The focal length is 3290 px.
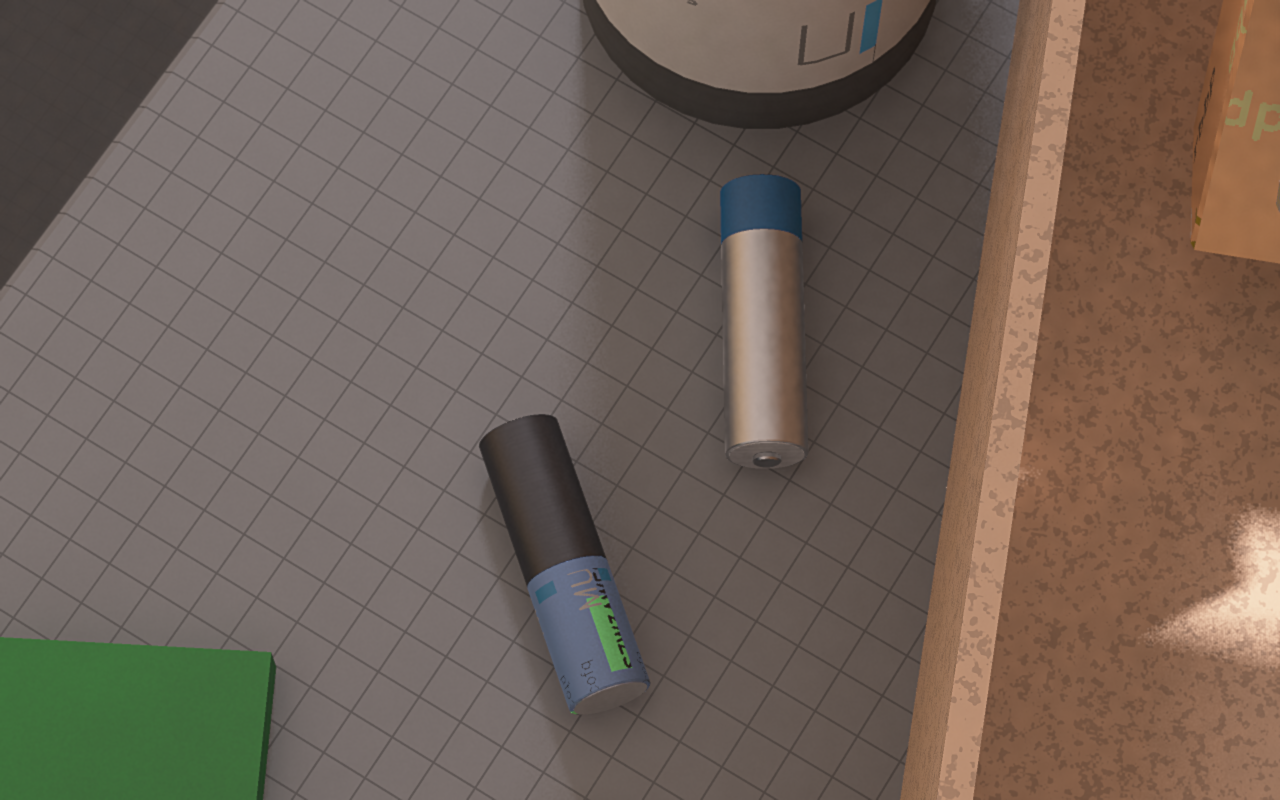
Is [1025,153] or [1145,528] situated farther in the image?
[1145,528]

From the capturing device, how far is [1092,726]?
550mm

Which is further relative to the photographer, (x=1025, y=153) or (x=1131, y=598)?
(x=1131, y=598)

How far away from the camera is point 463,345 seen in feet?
1.894

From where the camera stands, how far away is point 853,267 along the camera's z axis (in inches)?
22.95

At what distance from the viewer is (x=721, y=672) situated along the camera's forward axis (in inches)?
21.89

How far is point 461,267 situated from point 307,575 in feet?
0.205

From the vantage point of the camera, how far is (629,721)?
1.814ft

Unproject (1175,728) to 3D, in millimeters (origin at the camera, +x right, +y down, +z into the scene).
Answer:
(89, 55, 550)

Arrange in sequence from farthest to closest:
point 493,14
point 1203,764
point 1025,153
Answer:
point 493,14 → point 1203,764 → point 1025,153

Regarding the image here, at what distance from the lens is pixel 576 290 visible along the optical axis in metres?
0.581

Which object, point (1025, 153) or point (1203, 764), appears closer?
point (1025, 153)

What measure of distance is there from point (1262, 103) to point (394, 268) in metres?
0.154

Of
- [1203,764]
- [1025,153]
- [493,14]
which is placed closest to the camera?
[1025,153]

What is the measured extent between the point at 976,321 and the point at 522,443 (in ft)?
0.261

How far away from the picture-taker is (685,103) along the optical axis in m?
0.589

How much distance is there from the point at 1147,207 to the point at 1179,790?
4.18 inches

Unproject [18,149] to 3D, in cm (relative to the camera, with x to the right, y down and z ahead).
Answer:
(-28.2, -11.4, 149.4)

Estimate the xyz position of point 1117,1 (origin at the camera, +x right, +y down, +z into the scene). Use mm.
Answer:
(87, -73, 599)

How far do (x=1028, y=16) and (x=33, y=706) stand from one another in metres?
0.201

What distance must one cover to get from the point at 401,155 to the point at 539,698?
0.342 feet

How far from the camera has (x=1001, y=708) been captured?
55.1 cm

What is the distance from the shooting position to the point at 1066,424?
1.867 ft
